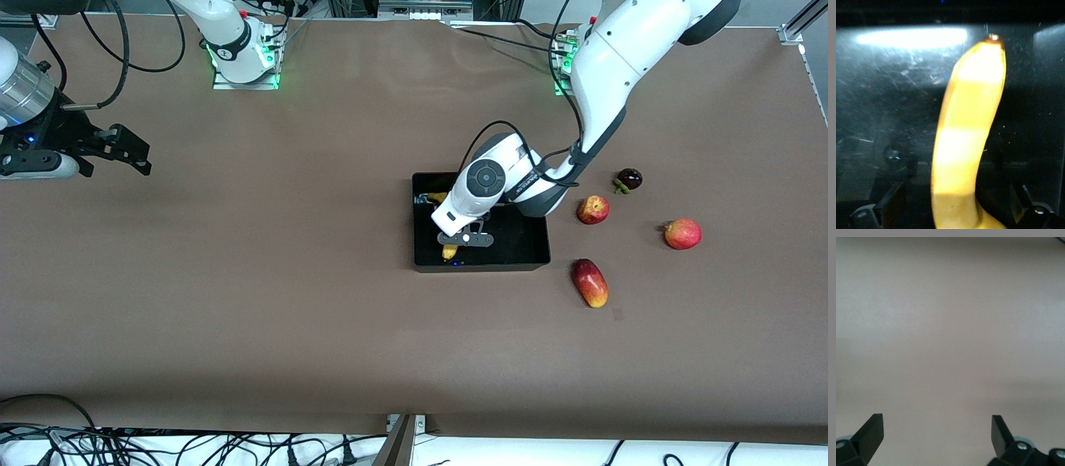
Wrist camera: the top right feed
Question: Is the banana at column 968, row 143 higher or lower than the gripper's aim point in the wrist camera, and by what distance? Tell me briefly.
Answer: Move 48 millimetres up.

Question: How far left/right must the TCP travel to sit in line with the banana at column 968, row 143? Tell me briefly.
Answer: Should be 10 millimetres right.

